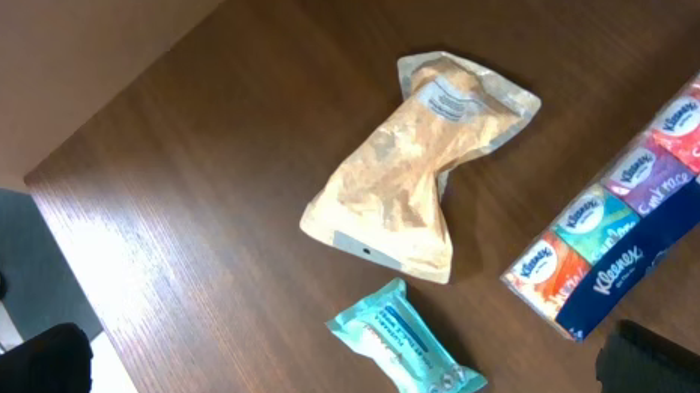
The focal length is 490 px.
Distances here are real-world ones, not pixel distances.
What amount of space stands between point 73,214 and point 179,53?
0.220 metres

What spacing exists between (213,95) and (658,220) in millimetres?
448

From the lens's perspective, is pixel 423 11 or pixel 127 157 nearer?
pixel 423 11

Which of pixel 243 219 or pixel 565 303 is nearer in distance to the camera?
pixel 565 303

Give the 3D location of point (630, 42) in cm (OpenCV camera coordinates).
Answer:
(26.4, -14.5, 44.5)

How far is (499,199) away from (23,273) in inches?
61.22

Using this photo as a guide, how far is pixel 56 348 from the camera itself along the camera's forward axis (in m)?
0.078

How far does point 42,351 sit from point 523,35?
0.488m

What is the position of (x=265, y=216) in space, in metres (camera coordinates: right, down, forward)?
(-0.085, 0.019, 0.501)

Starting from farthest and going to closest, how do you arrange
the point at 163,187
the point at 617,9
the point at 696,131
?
1. the point at 163,187
2. the point at 617,9
3. the point at 696,131

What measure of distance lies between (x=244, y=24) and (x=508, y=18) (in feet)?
0.952

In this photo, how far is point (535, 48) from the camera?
1.530 feet

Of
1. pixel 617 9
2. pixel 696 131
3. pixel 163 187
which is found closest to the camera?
pixel 696 131

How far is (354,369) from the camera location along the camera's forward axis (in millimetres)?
448

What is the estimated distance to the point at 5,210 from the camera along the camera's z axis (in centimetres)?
156.6

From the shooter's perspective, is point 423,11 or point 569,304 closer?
point 569,304

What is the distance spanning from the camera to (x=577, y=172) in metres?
0.434

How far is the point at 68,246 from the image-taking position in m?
0.553

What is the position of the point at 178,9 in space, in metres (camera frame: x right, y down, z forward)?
(-0.190, -0.207, 0.538)

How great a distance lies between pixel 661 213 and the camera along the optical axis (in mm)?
364

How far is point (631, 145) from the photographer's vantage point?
15.05 inches

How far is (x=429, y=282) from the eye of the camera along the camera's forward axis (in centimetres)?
44.7

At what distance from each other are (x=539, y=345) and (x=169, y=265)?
36.8cm
